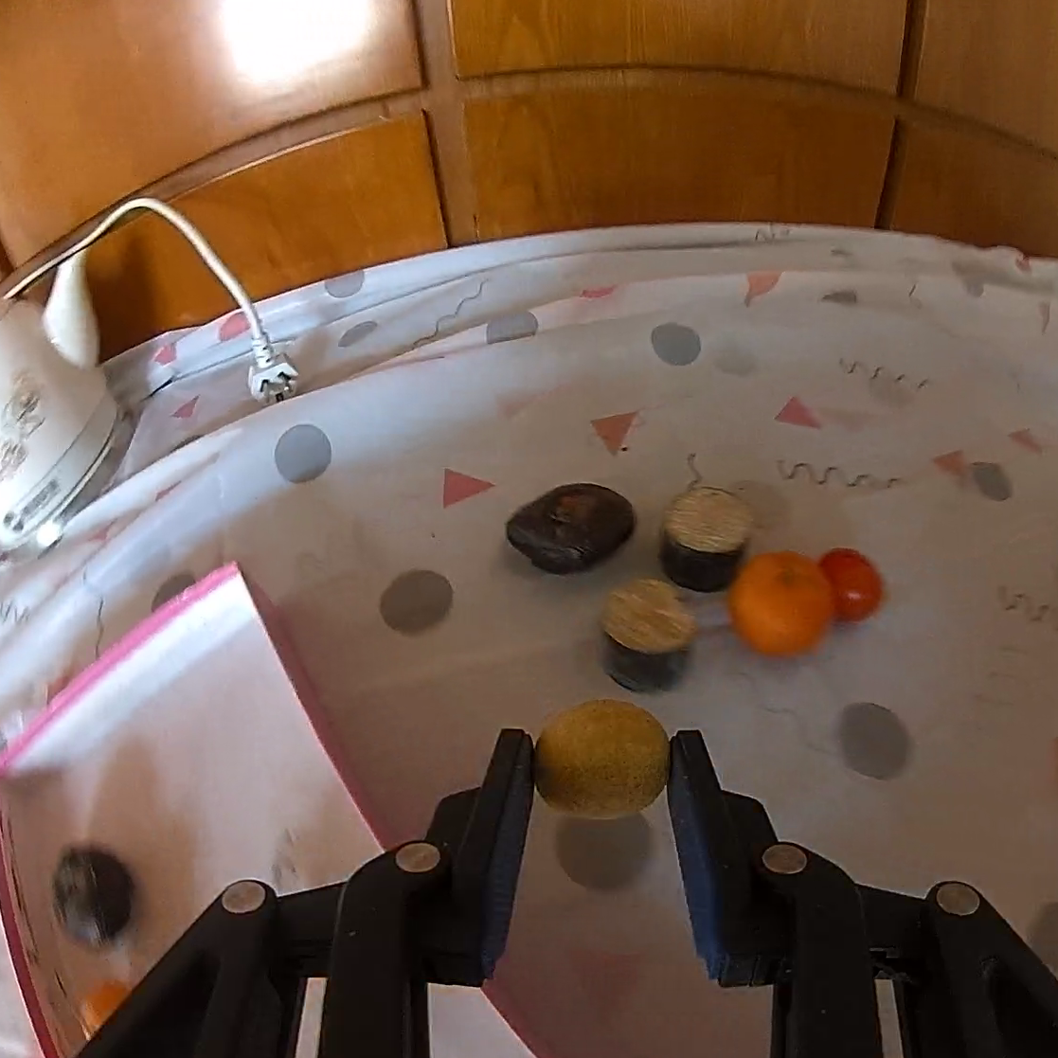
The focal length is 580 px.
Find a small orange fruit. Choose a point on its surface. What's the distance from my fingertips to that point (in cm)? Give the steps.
Where the fingertips would meet: at (596, 745), depth ≈ 13.1 cm
Small orange fruit: at (782, 594), depth ≈ 19.5 cm
Forward = object depth − fingertip depth = 19.5 − 13.1 = 6.4 cm
Right of the fingertips ≈ 6.5 cm
Down from the fingertips ≈ -3.4 cm
Distance = √(forward² + right² + down²) = √(6.4² + 6.5² + (-3.4)²) = 9.7 cm
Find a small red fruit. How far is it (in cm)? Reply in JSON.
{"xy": [851, 572], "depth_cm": 20.9}
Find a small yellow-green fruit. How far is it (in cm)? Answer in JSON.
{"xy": [603, 756], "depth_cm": 10.8}
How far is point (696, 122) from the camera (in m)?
0.332
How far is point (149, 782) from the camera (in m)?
0.179
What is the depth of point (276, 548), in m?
0.247
